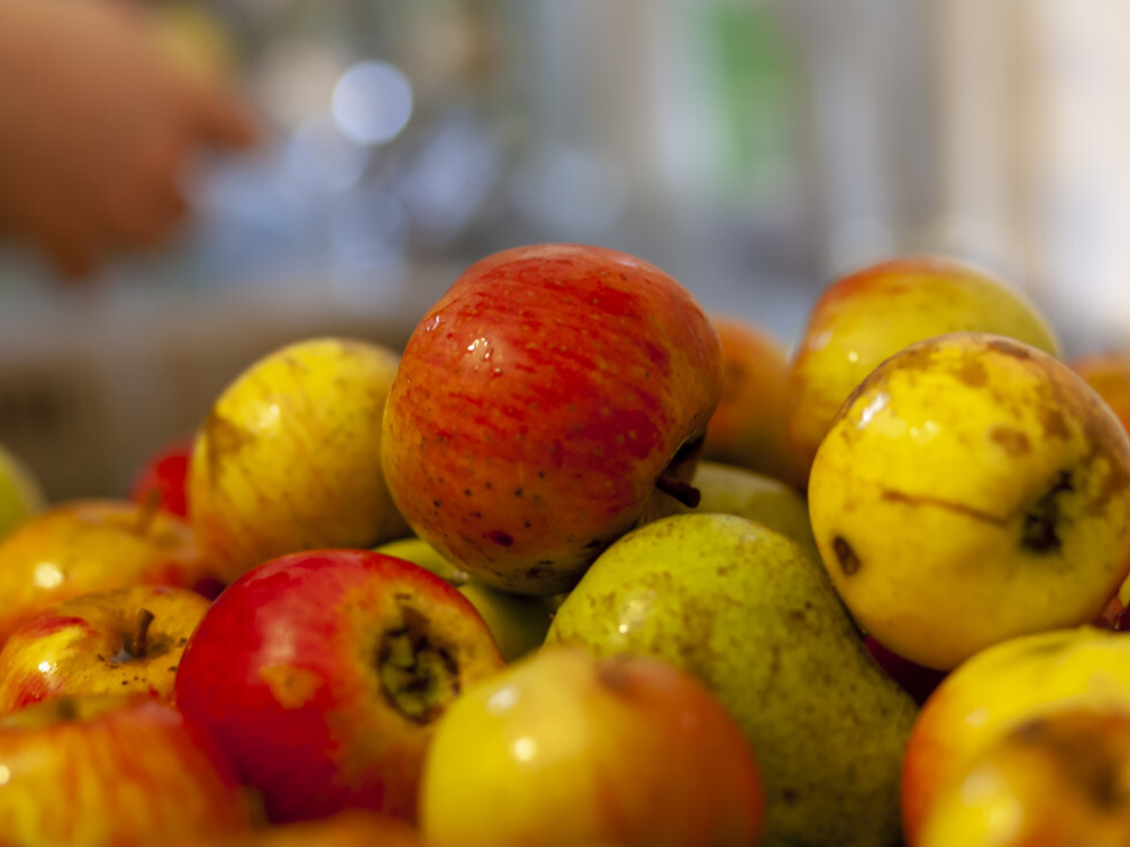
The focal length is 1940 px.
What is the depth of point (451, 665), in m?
0.369
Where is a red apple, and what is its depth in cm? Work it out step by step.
Location: (546, 410)
Opposite edges: (432, 544), (663, 273)
Span in the image = sqrt((663 - 432)**2 + (544 - 273)**2) = 356 px
Actual span ~ 7.0 cm
Depth = focal length * actual span / span in the image = 1940 * 7.0 / 356 = 38.1 cm
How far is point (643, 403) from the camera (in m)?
0.381
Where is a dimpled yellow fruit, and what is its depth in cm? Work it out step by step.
Location: (975, 499)
Opposite edges: (826, 560), (1123, 435)
Span in the image = sqrt((1123 - 826)**2 + (560 - 435)**2) = 322 px
Actual span ~ 5.9 cm
Depth = focal length * actual span / span in the image = 1940 * 5.9 / 322 = 35.5 cm
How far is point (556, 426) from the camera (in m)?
0.378
